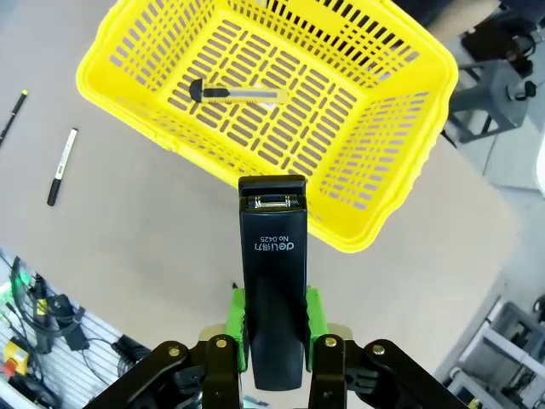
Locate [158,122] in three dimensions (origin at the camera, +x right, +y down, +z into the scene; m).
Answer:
(-0.117, -0.092, 0.294)

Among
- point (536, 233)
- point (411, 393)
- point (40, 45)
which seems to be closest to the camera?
point (411, 393)

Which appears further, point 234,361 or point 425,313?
point 425,313

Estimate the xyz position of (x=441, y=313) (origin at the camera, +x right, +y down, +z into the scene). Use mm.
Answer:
(340, 203, 539)

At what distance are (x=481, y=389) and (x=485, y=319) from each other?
1.752 feet

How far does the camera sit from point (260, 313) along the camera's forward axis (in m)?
0.123

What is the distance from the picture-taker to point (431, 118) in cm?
28.8

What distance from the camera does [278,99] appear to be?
1.429 ft

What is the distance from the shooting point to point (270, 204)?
0.117 metres

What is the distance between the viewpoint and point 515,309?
1.644m

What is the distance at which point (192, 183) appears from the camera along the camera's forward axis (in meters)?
0.456

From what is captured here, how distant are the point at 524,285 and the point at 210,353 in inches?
100.13

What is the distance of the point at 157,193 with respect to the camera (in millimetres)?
453

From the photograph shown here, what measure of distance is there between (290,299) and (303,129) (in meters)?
0.371

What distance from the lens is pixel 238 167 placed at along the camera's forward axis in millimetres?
325

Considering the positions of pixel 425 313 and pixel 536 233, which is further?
pixel 536 233

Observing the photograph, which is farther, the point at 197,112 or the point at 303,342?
the point at 197,112

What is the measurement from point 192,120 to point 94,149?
169mm

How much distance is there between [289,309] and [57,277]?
0.519m

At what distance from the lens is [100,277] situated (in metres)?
0.461

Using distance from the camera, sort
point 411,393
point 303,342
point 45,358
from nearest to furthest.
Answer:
point 411,393 < point 303,342 < point 45,358

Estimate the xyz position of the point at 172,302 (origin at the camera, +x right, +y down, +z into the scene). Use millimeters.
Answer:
(-166, 149, 479)

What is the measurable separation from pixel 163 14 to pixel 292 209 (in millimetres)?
330
